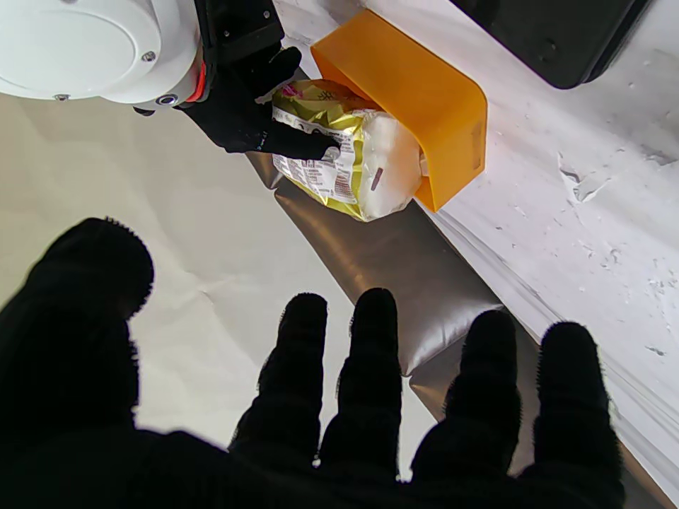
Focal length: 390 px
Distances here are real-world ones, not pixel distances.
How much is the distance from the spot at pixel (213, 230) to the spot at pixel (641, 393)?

Approximately 617 millimetres.

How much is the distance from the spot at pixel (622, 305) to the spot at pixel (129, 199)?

Approximately 719 millimetres.

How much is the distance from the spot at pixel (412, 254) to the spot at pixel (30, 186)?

Approximately 688 millimetres.

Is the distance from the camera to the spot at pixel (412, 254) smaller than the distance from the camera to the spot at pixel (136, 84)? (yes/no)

No.

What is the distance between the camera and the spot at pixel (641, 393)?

Approximately 370 millimetres.

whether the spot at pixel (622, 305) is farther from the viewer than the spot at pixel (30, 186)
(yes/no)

No.

